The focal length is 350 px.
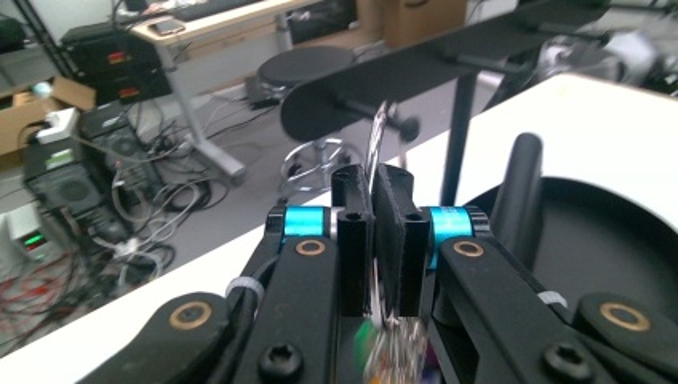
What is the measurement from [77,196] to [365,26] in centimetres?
215.8

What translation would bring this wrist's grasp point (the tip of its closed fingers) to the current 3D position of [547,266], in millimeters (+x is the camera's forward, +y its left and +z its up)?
(173, -163, -54)

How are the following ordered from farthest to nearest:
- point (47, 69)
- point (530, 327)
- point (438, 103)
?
point (47, 69)
point (438, 103)
point (530, 327)

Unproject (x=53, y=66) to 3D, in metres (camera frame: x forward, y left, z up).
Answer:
(2.097, 1.740, 0.765)

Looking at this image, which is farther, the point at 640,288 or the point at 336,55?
the point at 336,55

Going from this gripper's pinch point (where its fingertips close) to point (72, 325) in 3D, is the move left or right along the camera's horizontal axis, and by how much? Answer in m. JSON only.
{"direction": "left", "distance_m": 0.250}

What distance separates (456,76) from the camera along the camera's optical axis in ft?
0.587

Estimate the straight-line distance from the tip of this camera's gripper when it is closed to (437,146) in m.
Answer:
0.363

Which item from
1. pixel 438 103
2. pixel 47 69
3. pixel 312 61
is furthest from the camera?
pixel 47 69

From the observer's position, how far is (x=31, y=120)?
1736mm

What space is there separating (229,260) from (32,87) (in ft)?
7.258

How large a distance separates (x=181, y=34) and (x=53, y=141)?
24.88 inches

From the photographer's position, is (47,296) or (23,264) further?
(23,264)

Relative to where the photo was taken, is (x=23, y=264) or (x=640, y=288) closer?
(x=640, y=288)

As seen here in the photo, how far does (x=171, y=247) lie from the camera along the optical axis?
1.252 m

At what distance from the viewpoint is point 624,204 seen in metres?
0.293

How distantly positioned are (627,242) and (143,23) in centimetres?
142.1

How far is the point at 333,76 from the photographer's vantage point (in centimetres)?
14.0

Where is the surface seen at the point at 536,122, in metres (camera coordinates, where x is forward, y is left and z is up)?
(0.457, -0.261, 0.092)

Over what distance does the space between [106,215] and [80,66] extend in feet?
4.650

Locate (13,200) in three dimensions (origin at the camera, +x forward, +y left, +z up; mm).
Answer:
(1496, 1414, -38)

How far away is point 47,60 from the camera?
2090 millimetres

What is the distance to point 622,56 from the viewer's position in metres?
1.467

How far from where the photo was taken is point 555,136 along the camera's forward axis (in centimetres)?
42.6

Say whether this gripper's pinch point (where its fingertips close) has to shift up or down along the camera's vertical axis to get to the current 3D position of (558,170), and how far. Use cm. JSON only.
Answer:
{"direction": "up", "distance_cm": 3.1}

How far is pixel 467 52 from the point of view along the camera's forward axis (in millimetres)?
176

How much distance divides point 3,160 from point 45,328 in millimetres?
1126
